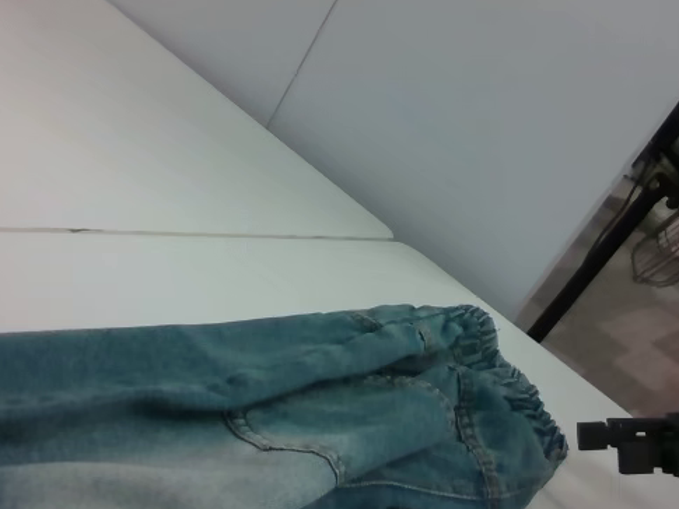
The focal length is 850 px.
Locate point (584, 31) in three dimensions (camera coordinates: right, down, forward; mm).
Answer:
(243, -222, 881)

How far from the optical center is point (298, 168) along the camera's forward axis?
3.158 ft

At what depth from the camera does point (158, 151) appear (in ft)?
2.482

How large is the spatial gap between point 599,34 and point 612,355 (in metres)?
2.489

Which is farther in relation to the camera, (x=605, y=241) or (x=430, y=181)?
(x=605, y=241)

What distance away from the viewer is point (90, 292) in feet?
1.569

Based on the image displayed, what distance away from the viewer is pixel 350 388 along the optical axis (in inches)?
18.47

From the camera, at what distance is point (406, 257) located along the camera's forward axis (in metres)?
0.886

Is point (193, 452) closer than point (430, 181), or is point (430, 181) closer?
point (193, 452)

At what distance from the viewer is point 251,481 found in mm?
342

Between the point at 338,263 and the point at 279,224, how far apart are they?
0.064 meters

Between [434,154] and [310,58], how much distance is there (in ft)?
0.659

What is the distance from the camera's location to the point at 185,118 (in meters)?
0.896

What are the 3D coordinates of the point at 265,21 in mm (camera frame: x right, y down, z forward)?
(-91, -286, 1053)

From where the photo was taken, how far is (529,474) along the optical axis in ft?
1.615

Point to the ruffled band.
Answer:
(507, 388)

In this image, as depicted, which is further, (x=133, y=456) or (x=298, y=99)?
(x=298, y=99)

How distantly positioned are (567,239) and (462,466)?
0.481 meters
